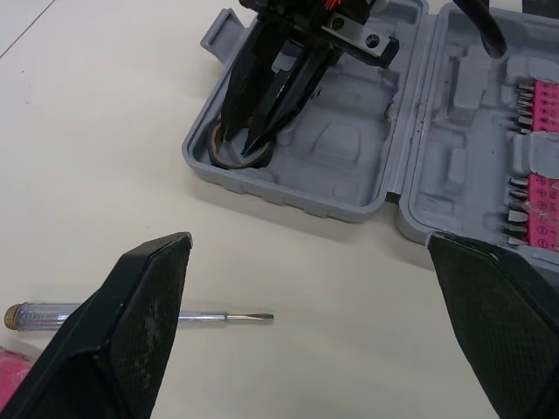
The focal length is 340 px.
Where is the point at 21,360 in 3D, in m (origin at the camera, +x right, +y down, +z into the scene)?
(-0.120, 0.070, 0.157)

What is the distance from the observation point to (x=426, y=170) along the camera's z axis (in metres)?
0.208

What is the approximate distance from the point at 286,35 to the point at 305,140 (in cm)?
6.2

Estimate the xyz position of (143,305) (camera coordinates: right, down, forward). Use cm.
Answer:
(-2.7, 1.9, 6.7)

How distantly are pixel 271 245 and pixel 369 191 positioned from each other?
65 millimetres

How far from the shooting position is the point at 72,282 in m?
0.189

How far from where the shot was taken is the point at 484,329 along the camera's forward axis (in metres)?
0.074

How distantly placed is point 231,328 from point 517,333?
138mm

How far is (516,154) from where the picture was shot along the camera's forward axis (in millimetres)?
201

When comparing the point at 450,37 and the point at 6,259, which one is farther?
the point at 450,37

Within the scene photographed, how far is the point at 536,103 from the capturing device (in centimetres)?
21.7

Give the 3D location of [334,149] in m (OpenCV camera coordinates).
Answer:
(0.033, -0.037, 0.215)

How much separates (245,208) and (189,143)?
0.164 feet

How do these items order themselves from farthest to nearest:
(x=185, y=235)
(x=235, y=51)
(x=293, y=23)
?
(x=235, y=51), (x=293, y=23), (x=185, y=235)

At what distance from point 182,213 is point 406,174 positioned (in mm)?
131

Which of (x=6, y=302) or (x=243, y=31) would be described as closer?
(x=6, y=302)

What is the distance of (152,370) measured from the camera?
0.071m

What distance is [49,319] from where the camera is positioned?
6.69 inches

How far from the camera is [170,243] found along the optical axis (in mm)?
88

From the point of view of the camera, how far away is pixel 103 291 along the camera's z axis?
65mm

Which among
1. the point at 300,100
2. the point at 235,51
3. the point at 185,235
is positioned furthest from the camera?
the point at 235,51

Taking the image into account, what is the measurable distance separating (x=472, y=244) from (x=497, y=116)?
19.0cm

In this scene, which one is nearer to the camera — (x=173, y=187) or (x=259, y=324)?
(x=259, y=324)
